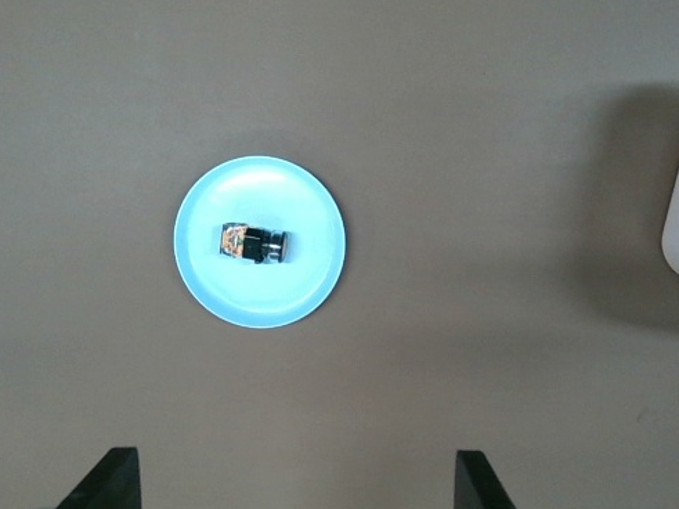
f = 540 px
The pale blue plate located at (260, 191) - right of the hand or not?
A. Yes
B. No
B.
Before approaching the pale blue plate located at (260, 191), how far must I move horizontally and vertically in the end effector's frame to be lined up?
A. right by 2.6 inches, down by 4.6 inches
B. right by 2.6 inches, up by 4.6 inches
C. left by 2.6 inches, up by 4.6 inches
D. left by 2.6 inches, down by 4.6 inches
C.
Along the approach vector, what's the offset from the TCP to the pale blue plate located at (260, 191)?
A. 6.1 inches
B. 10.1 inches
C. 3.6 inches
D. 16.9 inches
D.
